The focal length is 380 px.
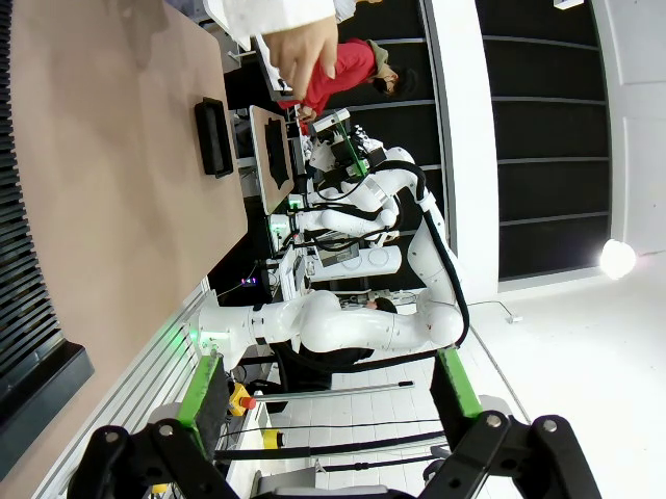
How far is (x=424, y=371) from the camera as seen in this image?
3.868 metres

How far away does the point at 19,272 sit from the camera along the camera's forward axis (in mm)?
244

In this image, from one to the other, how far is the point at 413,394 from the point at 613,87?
5010mm

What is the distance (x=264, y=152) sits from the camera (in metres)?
1.982

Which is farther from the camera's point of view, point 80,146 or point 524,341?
point 524,341

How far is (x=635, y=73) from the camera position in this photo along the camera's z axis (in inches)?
133.67

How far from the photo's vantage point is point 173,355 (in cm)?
83.1

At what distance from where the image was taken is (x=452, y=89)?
4.091m

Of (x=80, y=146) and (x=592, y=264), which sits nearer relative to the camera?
(x=80, y=146)

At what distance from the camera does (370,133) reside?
453.9 cm

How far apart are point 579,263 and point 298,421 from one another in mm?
4717

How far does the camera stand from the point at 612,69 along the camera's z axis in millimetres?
3835

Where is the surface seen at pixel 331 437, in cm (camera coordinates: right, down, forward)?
(-0.8, 163.8, 312.7)

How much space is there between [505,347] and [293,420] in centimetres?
246.3

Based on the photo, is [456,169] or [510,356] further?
[456,169]

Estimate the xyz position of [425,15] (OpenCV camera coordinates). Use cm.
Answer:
(116.0, -300.4, 395.2)

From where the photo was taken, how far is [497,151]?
4.514 meters

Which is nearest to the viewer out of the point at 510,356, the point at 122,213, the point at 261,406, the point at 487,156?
the point at 122,213

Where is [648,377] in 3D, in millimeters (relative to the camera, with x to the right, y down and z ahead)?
(3306, 1282, 2776)

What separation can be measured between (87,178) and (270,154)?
1774mm

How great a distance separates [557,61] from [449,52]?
171.9 centimetres

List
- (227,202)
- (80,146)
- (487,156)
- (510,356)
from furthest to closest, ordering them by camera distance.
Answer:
(487,156)
(510,356)
(227,202)
(80,146)

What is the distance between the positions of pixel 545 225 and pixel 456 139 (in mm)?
1909
